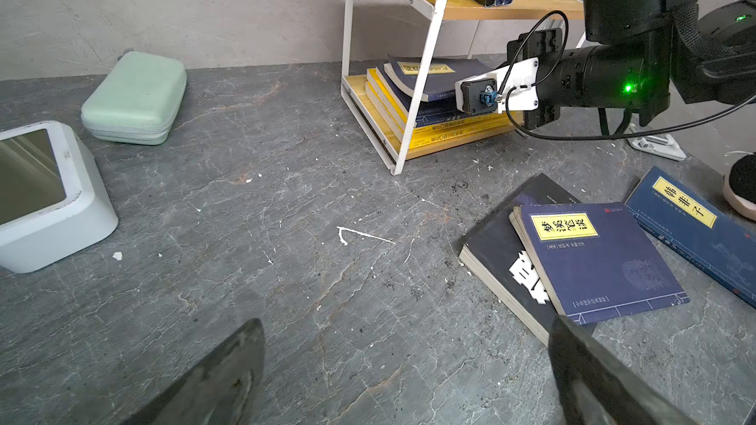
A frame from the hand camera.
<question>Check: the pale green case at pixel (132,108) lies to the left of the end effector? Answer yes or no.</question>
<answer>yes</answer>
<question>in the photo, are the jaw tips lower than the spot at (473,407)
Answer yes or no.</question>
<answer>no</answer>
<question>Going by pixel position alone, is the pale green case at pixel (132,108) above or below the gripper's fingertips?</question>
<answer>above</answer>
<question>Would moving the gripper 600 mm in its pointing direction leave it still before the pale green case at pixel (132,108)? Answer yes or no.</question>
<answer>no</answer>
